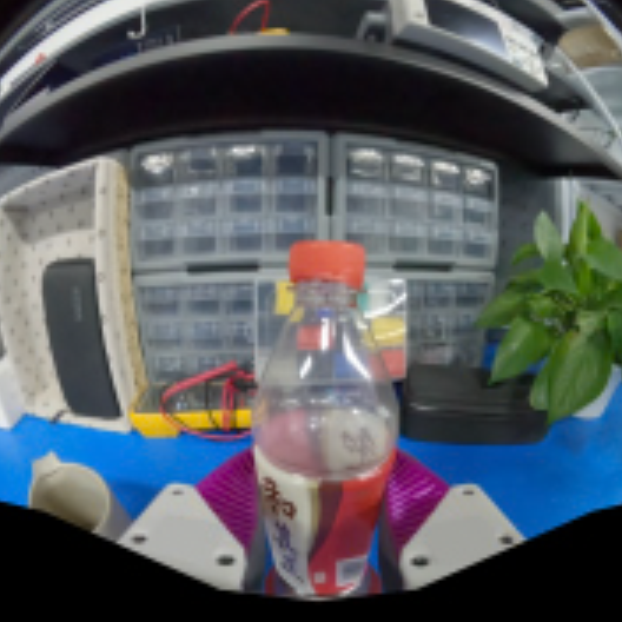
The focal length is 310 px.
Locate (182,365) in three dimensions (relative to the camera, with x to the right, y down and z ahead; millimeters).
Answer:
(-183, 76, 405)

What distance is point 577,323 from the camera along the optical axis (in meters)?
0.229

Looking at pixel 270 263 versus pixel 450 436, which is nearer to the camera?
pixel 450 436

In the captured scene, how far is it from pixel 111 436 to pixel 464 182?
61.5cm

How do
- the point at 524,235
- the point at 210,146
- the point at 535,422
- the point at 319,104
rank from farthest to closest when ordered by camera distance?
the point at 524,235
the point at 319,104
the point at 210,146
the point at 535,422

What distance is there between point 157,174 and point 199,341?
23.2 centimetres

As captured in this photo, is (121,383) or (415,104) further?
(415,104)

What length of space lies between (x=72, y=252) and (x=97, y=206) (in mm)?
128

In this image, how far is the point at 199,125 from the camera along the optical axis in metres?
0.467

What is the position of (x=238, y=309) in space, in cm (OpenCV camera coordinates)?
(-9.5, -0.3, 39.8)

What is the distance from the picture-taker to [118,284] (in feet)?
1.012

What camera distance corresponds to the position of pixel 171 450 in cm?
30.8

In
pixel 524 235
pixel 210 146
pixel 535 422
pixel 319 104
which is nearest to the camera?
pixel 535 422

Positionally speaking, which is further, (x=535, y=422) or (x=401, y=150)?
(x=401, y=150)

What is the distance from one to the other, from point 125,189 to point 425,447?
0.489 meters

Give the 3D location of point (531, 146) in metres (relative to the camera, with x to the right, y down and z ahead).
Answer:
(0.416, -0.319, 0.404)

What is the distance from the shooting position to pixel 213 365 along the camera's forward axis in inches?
16.21

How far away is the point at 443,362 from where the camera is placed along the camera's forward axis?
463 millimetres

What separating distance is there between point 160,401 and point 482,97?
573mm

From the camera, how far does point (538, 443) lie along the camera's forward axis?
0.961ft

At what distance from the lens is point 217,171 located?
0.352m

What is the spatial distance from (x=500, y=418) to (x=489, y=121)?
0.441 metres

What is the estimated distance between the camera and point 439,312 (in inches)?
17.35
